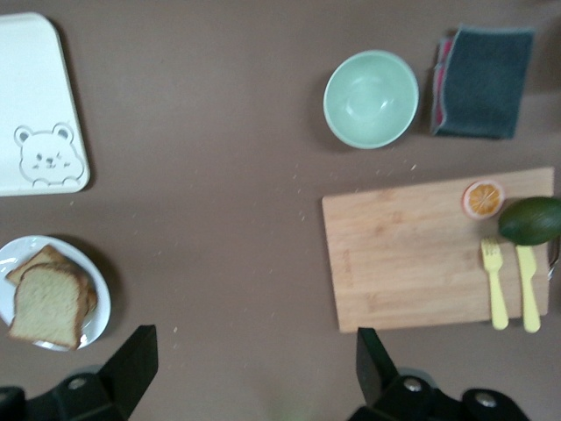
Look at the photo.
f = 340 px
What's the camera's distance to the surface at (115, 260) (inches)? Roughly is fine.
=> 24 in
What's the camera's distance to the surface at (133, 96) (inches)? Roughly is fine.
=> 21 in
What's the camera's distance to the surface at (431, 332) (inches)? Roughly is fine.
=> 23 in
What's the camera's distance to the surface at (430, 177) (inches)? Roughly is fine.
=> 20 in
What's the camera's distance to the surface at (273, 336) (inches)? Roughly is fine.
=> 24 in
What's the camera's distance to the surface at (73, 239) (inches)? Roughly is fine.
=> 24 in
